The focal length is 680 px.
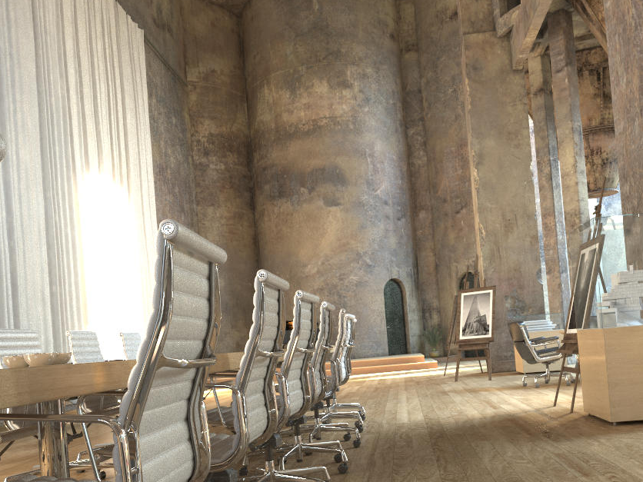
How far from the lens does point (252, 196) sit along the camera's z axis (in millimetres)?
22098

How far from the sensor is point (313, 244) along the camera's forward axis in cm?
1987

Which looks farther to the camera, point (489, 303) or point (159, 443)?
point (489, 303)

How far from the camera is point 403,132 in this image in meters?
21.6

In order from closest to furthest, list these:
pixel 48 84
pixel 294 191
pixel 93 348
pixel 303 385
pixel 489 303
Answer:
1. pixel 303 385
2. pixel 93 348
3. pixel 489 303
4. pixel 48 84
5. pixel 294 191

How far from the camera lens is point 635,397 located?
476 cm

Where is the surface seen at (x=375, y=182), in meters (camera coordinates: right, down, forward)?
(1.61, -1.70, 20.30)

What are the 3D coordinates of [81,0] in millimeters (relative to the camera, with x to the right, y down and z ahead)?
(-4607, -4567, 13914)

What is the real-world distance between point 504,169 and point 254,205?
1068 cm

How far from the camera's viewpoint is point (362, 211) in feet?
65.6

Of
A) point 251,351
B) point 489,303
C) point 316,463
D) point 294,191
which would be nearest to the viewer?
point 251,351

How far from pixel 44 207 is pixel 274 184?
9.94m

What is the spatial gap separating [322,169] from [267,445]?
17.2 meters

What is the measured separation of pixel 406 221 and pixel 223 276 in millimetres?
5819

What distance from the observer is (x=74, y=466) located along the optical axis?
4.06m

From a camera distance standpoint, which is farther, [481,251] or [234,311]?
[234,311]

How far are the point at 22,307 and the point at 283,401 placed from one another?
8453 millimetres

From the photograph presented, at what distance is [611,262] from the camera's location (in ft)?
166

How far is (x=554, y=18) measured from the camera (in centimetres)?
1249

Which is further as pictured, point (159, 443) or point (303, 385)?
point (303, 385)

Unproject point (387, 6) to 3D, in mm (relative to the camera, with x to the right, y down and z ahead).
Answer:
(2039, -7124, 21873)

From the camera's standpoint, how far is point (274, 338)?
2555mm

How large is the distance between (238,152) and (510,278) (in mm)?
11523
